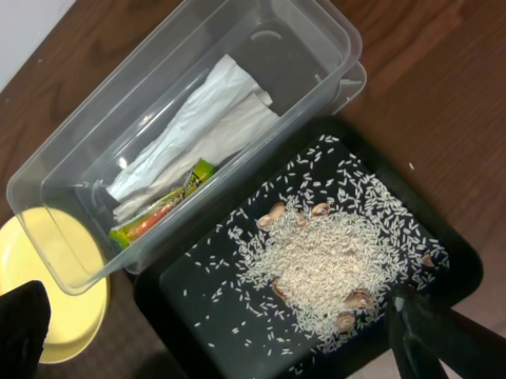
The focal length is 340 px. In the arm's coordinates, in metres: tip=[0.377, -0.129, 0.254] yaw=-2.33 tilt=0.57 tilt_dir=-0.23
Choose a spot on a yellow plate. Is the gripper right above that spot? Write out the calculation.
Yellow plate: pixel (16, 266)
Going straight down, the gripper lands at: (294, 238)
Gap right in the picture ≈ -0.356 m
Gap up in the picture ≈ -0.049 m
Picture right, in the arm's axes = (cos(yaw), sin(yaw)) = (cos(-2.33), sin(-2.33)) = (-0.688, -0.725)
Picture up, in the arm's axes = (-sin(yaw), cos(yaw)) = (0.725, -0.688)
Move = gap right * picture right + gap up * picture up = -0.356 * (-0.688, -0.725) + (-0.049) * (0.725, -0.688) = (0.209, 0.292) m
Goal = tip + move = (0.377, -0.129) + (0.209, 0.292) = (0.586, 0.163) m
Length of the move = sqrt(0.209^2 + 0.292^2) = 0.359 m
Lined up (within 0.02 m)? 0.359 >= 0.02, so no
